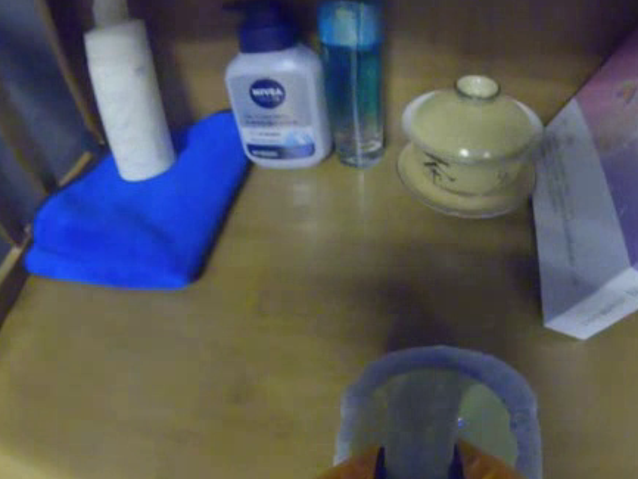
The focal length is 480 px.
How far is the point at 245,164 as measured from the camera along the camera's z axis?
33.1 cm

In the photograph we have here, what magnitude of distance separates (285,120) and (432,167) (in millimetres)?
101

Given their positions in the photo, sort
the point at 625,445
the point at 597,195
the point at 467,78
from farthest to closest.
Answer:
the point at 467,78, the point at 597,195, the point at 625,445

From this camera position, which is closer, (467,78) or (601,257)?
(601,257)

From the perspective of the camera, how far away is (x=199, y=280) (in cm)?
27.1

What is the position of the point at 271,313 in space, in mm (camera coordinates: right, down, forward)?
(-26, 44, 250)

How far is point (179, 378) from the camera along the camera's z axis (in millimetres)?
228

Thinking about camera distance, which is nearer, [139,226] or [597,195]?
[597,195]

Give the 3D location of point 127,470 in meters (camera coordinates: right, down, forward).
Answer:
(-0.103, 0.125, 0.194)

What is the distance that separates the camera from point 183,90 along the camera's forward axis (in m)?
0.34

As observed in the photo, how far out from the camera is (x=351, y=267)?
0.27m

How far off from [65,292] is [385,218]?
0.705ft

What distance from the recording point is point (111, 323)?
0.26 meters

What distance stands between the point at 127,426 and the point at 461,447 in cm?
17.2

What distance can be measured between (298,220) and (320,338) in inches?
3.68

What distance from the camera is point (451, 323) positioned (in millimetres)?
231

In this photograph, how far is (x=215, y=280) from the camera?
27.0cm
